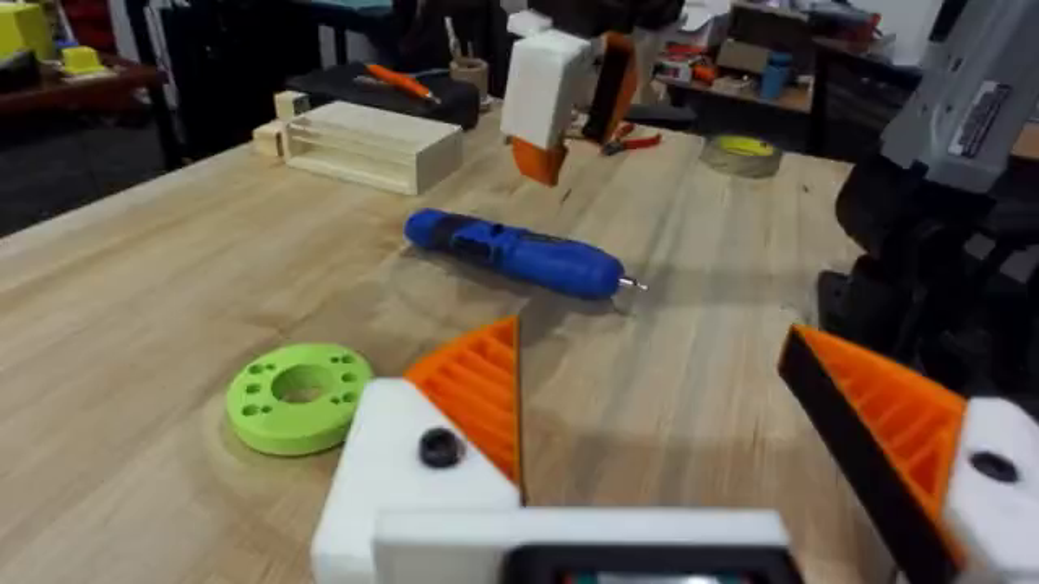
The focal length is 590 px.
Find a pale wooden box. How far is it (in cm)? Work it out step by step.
Location: (374, 146)
Edges: (285, 129), (460, 166)
Size in the image = sqrt((460 - 285)^2 + (166 - 129)^2) = 179 px
Physical size: about 21.3 cm
Depth = focal length * physical size / size in the image = 590 * 21.3 / 179 = 70.2 cm
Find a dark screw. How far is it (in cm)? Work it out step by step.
Location: (442, 446)
Edges: (419, 447), (463, 447)
Size in the image = 463 - 419 = 44 px
Physical size: about 1.1 cm
Depth = focal length * physical size / size in the image = 590 * 1.1 / 44 = 14.8 cm
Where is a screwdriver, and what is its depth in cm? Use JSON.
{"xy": [569, 266], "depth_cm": 49.3}
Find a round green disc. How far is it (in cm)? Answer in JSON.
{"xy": [294, 391], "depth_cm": 38.9}
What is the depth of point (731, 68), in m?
2.245
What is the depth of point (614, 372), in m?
0.437
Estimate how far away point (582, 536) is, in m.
0.121
